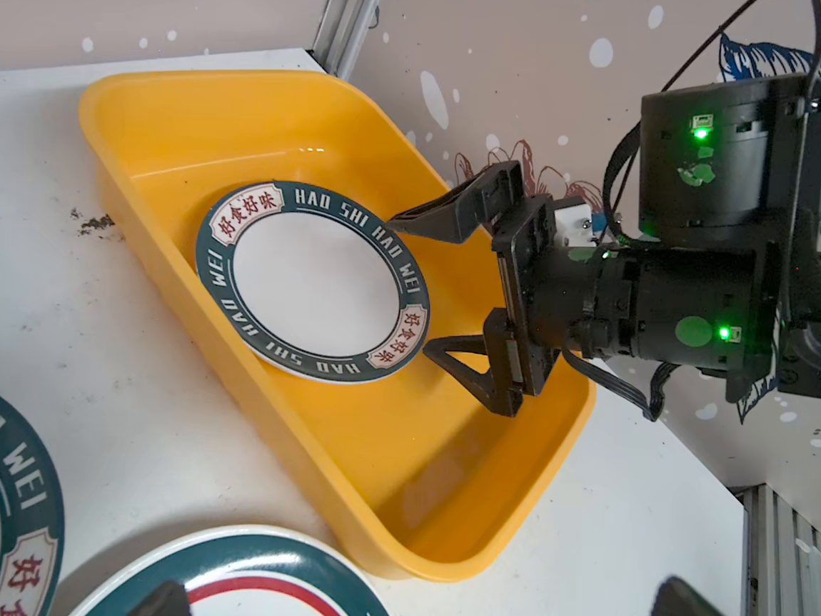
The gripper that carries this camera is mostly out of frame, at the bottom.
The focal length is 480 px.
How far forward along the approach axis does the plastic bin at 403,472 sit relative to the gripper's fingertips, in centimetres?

19.5

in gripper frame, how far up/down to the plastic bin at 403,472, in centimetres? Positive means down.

14.7

